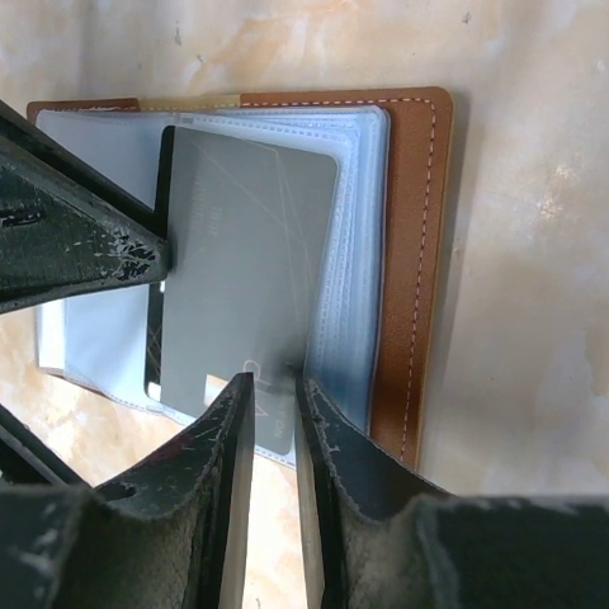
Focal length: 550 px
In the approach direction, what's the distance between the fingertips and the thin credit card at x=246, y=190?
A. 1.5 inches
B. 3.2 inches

A.

